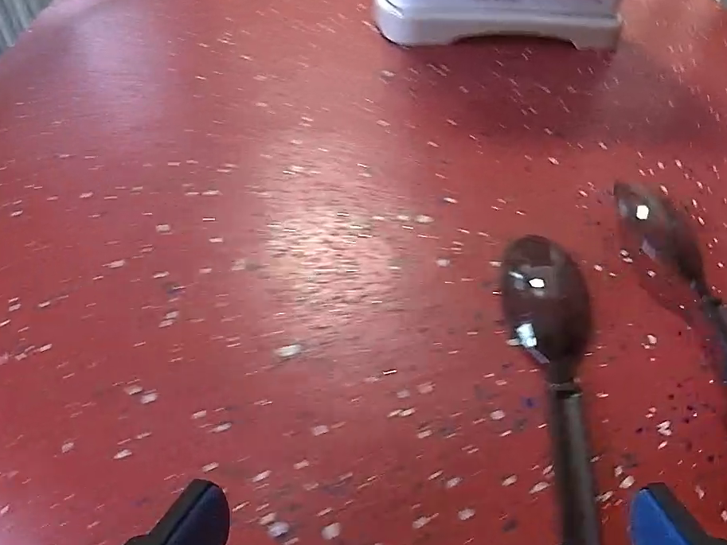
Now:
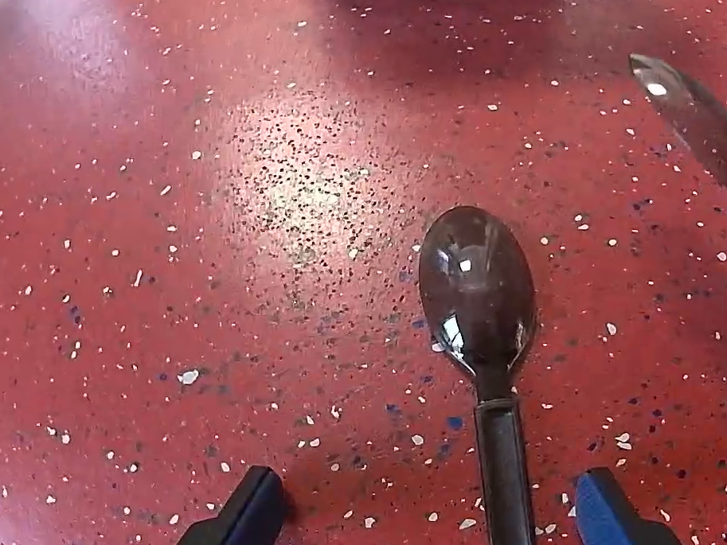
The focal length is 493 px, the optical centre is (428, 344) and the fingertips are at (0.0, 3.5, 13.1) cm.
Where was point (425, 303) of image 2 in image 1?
[503, 306]
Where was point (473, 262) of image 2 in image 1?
[542, 279]
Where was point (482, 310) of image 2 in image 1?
[552, 316]
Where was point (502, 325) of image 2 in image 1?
[567, 329]
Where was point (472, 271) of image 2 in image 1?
[542, 286]
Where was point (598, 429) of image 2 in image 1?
[643, 417]
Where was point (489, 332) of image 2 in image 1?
[556, 334]
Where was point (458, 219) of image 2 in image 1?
[528, 245]
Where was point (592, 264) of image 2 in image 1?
[636, 288]
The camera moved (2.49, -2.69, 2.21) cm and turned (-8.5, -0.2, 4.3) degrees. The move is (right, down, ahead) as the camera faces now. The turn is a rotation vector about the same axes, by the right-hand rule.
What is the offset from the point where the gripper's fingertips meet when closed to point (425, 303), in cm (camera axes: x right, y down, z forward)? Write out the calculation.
In image 1: (503, 306)
Lens distortion: small
Corrected for the turn = (503, 306) rotated by (8.5, 0.2, -4.3) degrees = (501, 225)
Parallax in y = 225 - 303 = -78 px
Pixels from centre = 225 - 344 = -119 px
Depth = (focal length × move down - pixels from centre × move ahead) / parallax = (493 × (-2.69) - (-119) × 2.21) / (-78) = (-1326.17 - (-262.99)) / (-78) = -1063.18 / (-78) = 13.6 cm
Right of the camera = (x - centre x) × depth / focal length = (425 - 428) × 13.6 / 493 = -0.1 cm
Down from the camera = (y - centre y) × depth / focal length = (303 - 344) × 13.6 / 493 = -1.1 cm
From the fingertips = (right, down, depth) - fingertips = (-0.1, -1.1, 13.6) - (0.0, 3.5, 13.1) = (-0.1, -4.6, 0.5) cm
If I closed now, would that point be between the fingertips? no
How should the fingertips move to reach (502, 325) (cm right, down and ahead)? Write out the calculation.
In image 1: (567, 329)
Lens distortion: small
Corrected for the turn = (567, 329) rotated by (8.5, 0.2, -4.3) degrees = (567, 244)
Parallax in y = 244 - 325 = -81 px
Pixels from centre = 244 - 344 = -100 px
Depth = (focal length × move down - pixels from centre × move ahead) / parallax = (493 × (-2.69) - (-100) × 2.21) / (-81) = (-1326.17 - (-221)) / (-81) = -1105.17 / (-81) = 13.6 cm
Right of the camera = (x - centre x) × depth / focal length = (502 - 428) × 13.6 / 493 = 2.0 cm
Down from the camera = (y - centre y) × depth / focal length = (325 - 344) × 13.6 / 493 = -0.5 cm
From the fingertips = (right, down, depth) - fingertips = (2.0, -0.5, 13.6) - (0.0, 3.5, 13.1) = (2.0, -4.0, 0.5) cm
If I closed now, would that point be between the fingertips? no
